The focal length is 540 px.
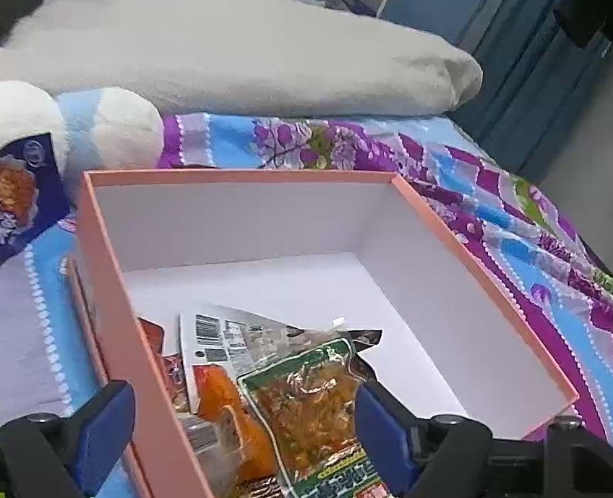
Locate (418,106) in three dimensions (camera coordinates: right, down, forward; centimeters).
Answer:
(23.3, -29.1, 107.4)

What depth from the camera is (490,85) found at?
2.529 metres

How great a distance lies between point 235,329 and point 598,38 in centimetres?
219.7

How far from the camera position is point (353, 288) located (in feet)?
1.997

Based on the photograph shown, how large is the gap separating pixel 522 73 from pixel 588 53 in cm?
37.6

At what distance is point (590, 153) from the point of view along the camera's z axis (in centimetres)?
229.4

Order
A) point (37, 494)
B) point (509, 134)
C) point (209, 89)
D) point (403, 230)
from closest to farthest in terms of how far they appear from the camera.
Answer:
point (37, 494)
point (403, 230)
point (209, 89)
point (509, 134)

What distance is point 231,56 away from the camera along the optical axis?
77.4 cm

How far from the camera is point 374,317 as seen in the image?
0.586 metres

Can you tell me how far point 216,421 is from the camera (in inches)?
13.05

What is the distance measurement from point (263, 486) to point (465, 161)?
0.740m

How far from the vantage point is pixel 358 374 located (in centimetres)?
43.0

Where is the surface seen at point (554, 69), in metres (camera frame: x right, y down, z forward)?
(1.167, -0.831, 2.232)

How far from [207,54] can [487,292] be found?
1.692ft

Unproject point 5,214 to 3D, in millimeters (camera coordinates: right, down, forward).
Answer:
(-263, -33, 424)

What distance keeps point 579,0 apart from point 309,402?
1.532 metres

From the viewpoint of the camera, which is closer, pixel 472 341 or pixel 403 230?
pixel 472 341

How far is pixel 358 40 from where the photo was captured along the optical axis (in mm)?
1042

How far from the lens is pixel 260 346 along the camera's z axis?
1.445ft

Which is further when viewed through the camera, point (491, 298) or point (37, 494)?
point (491, 298)

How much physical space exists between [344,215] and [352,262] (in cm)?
7.2

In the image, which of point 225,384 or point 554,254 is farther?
point 554,254

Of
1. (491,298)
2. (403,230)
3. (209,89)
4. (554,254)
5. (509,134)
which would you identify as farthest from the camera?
(509,134)
